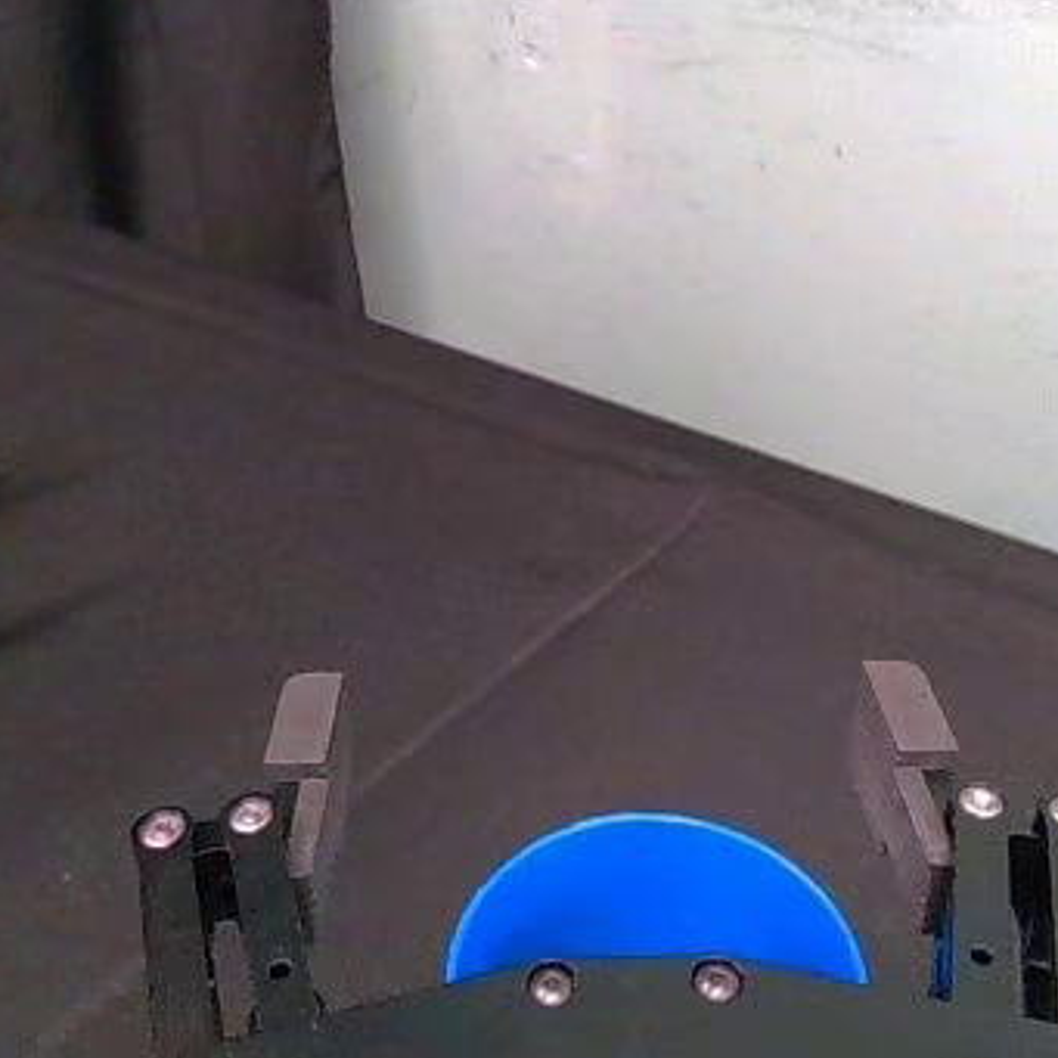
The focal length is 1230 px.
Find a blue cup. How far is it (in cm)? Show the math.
Location: (656, 898)
Edges: (470, 899), (833, 899)
Size in the image = 833 - 470 = 363 px
True size ≈ 5.9 cm
Distance = focal length * true size / size in the image = 1230 * 5.9 / 363 = 20.0 cm
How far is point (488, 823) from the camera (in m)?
0.337
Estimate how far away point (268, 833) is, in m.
0.155
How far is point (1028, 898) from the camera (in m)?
0.150
